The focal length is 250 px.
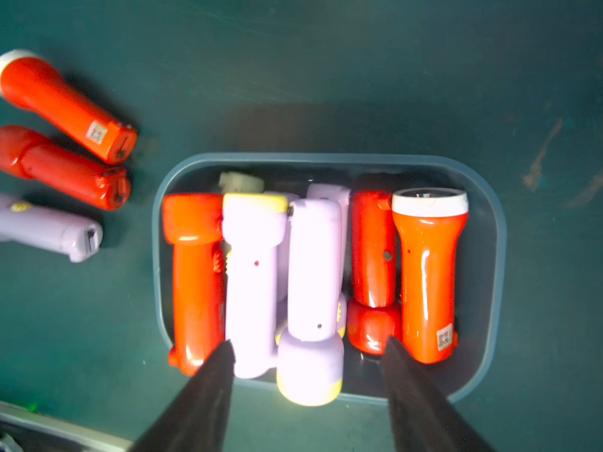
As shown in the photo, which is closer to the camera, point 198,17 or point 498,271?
point 498,271

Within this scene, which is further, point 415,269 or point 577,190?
point 577,190

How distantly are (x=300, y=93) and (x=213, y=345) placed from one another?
0.679 feet

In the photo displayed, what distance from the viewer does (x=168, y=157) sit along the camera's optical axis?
251 mm

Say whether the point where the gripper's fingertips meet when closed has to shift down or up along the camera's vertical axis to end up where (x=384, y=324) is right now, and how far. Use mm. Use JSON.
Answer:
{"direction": "down", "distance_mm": 25}

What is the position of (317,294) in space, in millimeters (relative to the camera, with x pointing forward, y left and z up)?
(173, -11, -42)

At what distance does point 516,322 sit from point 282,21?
12.92 inches

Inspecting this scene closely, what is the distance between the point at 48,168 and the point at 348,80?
11.19 inches

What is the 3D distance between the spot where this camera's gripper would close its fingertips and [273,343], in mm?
100

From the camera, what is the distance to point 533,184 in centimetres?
21.4

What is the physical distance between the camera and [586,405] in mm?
235

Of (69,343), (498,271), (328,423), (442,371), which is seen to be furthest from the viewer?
(69,343)

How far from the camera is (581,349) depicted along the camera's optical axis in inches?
9.00

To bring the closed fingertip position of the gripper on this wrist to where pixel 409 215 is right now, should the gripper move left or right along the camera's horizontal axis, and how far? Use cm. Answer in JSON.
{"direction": "right", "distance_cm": 7.3}

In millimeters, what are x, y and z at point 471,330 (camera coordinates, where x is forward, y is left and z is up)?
(187, -123, -70)

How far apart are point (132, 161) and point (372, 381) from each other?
29.1 cm

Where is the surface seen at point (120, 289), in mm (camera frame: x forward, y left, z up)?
(280, 199, -64)

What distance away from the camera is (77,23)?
243 millimetres

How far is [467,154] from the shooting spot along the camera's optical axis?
217 millimetres

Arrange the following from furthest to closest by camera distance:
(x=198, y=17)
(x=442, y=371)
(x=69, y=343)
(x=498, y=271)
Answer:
(x=69, y=343), (x=198, y=17), (x=442, y=371), (x=498, y=271)

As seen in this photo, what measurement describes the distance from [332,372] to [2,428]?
0.44 meters

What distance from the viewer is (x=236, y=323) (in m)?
0.18

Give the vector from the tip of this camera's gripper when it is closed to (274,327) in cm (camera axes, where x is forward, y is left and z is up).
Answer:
(9.0, 2.0, -2.2)

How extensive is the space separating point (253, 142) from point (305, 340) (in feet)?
0.55

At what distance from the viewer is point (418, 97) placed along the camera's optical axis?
215 millimetres

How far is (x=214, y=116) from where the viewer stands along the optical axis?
0.24 m
